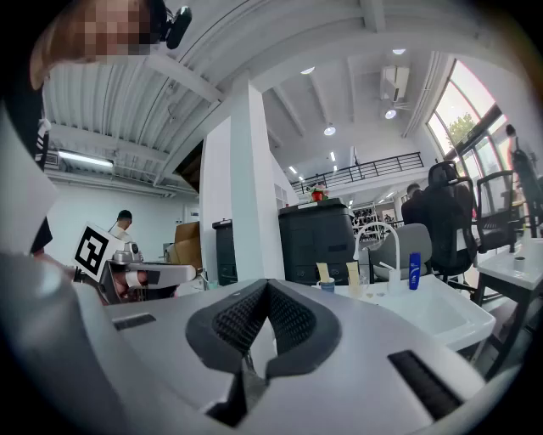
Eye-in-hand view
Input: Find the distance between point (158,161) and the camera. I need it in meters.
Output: About 2.033 meters.
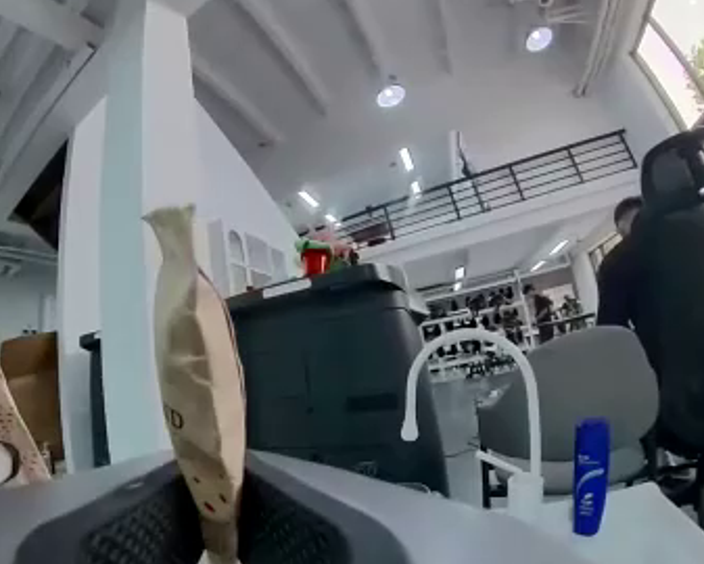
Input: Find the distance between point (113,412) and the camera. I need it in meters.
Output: About 0.561 meters.
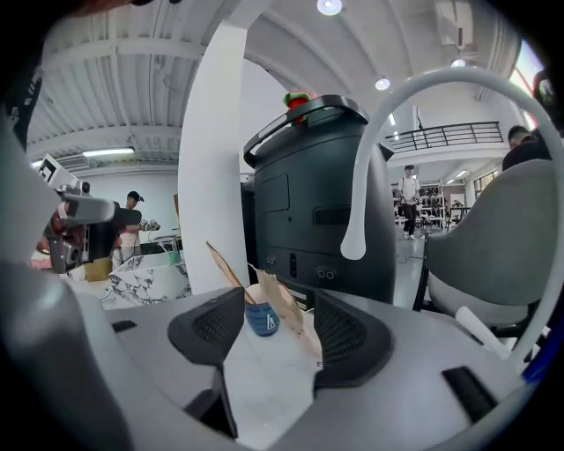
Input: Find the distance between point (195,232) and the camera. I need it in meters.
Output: About 0.418 meters.
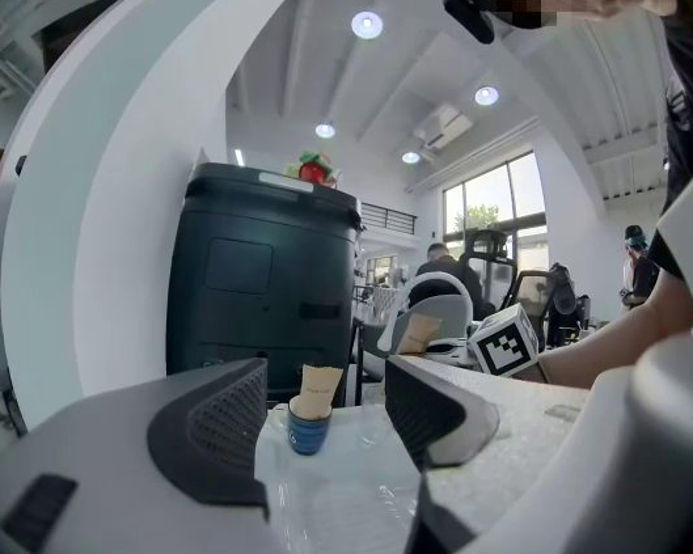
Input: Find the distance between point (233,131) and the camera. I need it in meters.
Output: About 4.477 meters.
